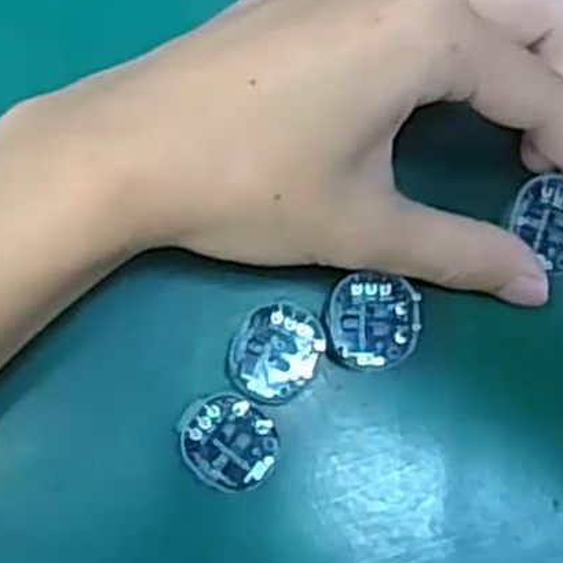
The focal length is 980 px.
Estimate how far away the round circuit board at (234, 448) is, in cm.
27.5
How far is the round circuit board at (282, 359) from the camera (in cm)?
27.6
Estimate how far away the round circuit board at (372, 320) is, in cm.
27.9
